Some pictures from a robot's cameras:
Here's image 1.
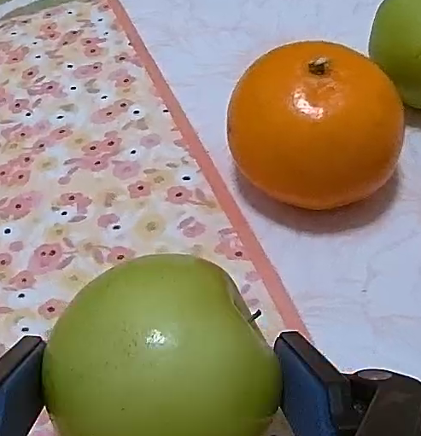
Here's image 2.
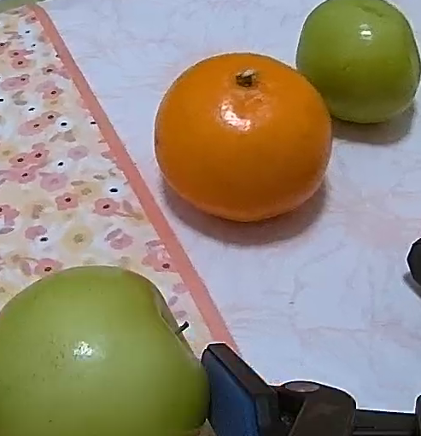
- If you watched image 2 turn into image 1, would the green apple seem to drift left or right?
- Right
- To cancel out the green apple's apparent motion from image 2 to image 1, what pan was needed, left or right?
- Right
